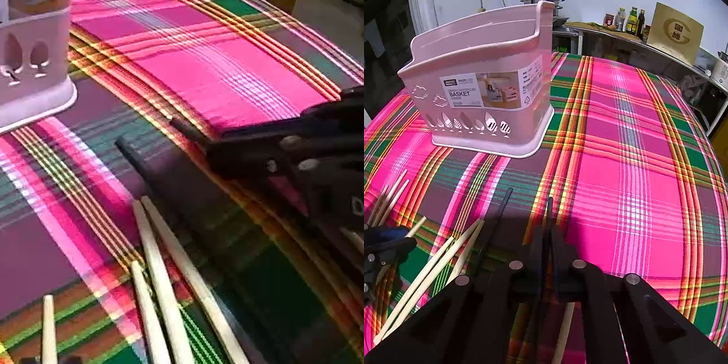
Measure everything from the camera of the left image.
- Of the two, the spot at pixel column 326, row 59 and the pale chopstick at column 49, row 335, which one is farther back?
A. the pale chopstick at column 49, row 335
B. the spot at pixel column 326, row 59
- B. the spot at pixel column 326, row 59
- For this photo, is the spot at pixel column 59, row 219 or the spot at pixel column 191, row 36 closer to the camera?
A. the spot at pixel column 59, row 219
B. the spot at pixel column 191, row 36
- A. the spot at pixel column 59, row 219
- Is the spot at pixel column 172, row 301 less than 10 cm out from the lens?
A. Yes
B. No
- B. No
